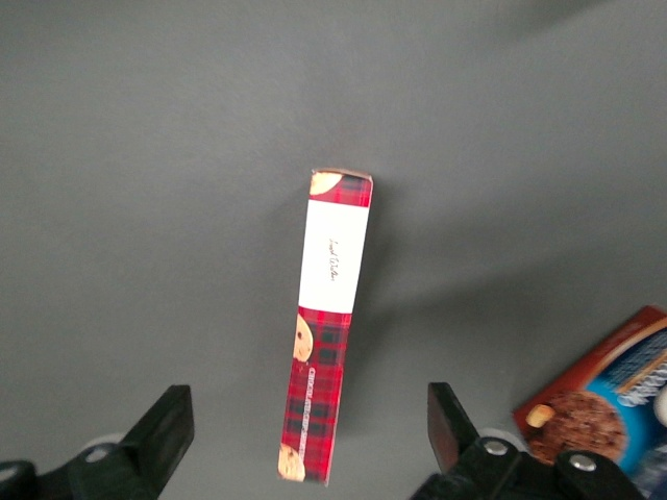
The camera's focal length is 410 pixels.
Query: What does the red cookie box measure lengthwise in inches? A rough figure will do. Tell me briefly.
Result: 9 inches, roughly.
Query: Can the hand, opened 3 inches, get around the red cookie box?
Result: yes
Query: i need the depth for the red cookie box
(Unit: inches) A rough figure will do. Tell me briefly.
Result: Around 11 inches.
